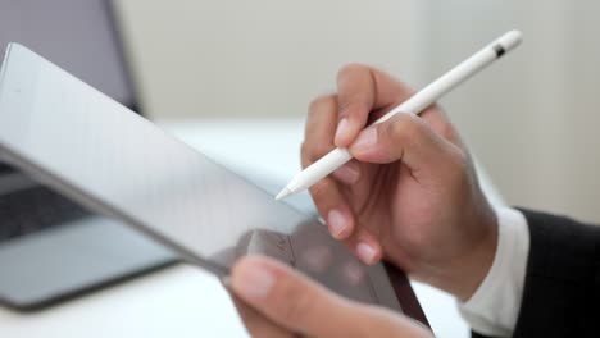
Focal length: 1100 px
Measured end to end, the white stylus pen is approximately 0.163m.
